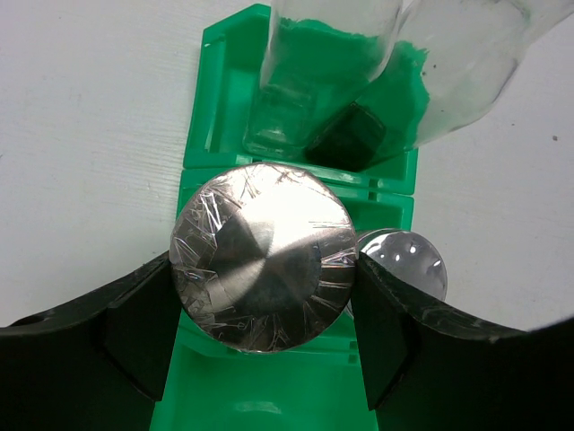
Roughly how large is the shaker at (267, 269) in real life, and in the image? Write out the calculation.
Actual size ≈ 6.7 cm
Edges: (241, 167), (288, 349)
Size in the image = √((288 - 241)² + (349 - 167)²) = 188 px
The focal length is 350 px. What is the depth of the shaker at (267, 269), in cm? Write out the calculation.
Distance from the camera = focal length · actual size / size in the image = 350 · 6.7 / 188 = 12.5 cm
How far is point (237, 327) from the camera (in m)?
0.12
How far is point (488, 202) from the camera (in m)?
0.37
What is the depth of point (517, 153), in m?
0.38
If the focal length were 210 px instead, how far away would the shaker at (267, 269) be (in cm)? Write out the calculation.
Distance from the camera = focal length · actual size / size in the image = 210 · 6.7 / 188 = 7.5 cm
